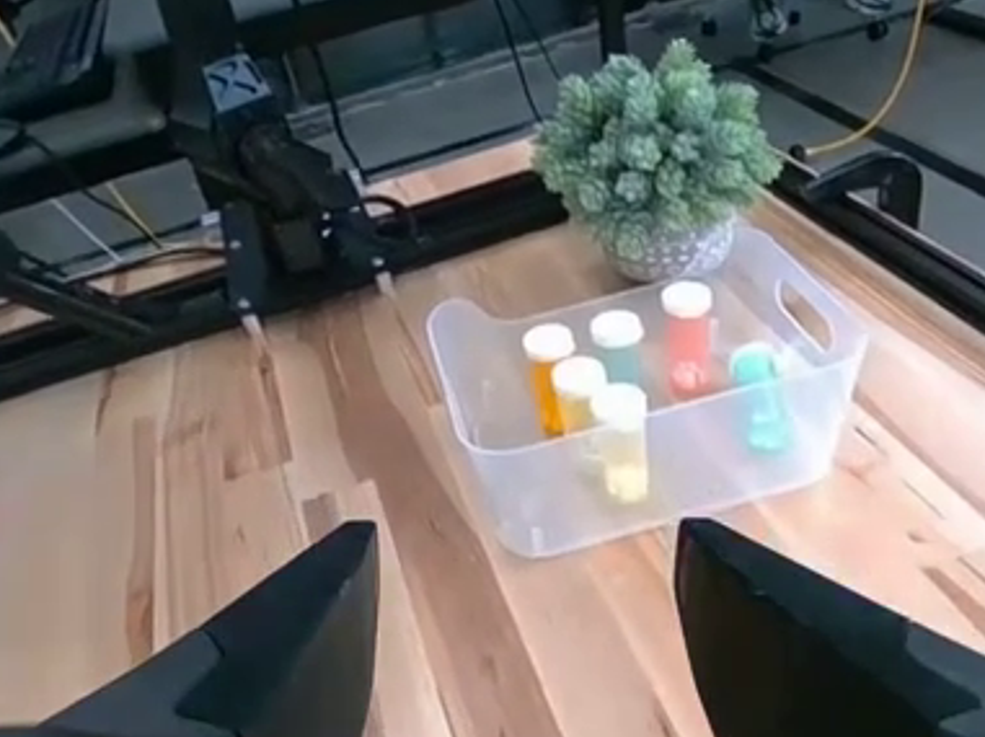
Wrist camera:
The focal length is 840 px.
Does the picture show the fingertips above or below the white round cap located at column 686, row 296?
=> Below
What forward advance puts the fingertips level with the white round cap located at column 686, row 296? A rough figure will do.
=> Roughly 14 inches
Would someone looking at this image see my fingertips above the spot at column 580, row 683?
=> Yes
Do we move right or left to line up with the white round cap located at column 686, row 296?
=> Right
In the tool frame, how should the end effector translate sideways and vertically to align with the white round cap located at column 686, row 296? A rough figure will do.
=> Right: 4 inches, down: 2 inches
